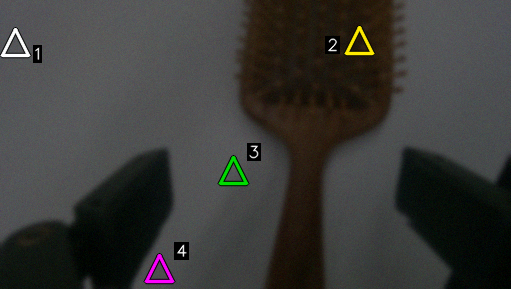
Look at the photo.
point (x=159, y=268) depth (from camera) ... 14.5 centimeters
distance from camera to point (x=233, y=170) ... 15.2 centimeters
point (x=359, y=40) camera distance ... 13.3 centimeters
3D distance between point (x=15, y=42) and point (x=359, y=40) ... 23.9 centimeters
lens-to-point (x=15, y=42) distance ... 19.3 centimeters
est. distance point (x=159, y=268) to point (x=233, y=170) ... 6.8 centimeters
